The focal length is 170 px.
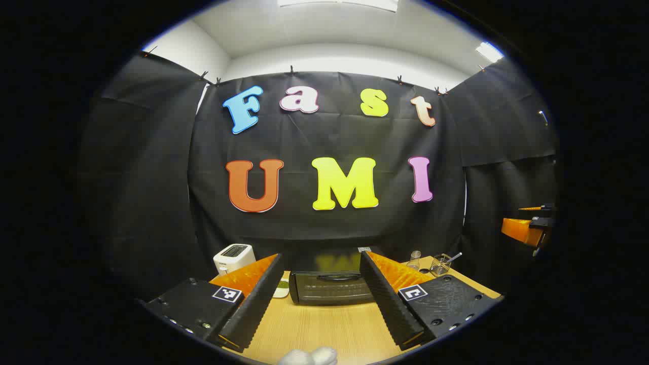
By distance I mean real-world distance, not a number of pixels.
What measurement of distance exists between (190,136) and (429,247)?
5.657 feet

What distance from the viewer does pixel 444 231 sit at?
857 millimetres

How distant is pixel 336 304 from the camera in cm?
43.4

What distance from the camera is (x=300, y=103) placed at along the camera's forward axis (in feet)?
2.798

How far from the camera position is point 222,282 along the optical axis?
0.075m

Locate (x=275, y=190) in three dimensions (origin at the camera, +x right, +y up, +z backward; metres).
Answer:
(-0.243, -0.024, -0.809)

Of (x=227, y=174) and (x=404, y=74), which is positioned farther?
(x=404, y=74)

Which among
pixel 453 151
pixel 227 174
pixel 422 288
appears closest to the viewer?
pixel 422 288

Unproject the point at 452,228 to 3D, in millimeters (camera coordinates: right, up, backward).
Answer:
(944, -349, -860)

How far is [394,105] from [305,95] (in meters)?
0.589

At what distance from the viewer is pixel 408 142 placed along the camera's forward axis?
34.18 inches

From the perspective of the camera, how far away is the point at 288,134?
33.27 inches

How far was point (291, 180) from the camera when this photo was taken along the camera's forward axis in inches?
32.59

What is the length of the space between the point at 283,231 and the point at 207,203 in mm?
459

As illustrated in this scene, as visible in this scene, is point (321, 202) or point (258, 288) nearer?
point (258, 288)

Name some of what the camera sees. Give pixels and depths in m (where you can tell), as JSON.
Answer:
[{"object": "white toaster", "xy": [233, 257], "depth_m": 0.530}, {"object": "black electric oven", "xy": [332, 285], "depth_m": 0.421}, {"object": "small white dish", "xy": [281, 291], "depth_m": 0.511}, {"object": "table", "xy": [324, 329]}]

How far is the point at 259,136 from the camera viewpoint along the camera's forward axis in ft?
2.703

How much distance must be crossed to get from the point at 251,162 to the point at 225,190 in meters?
0.221
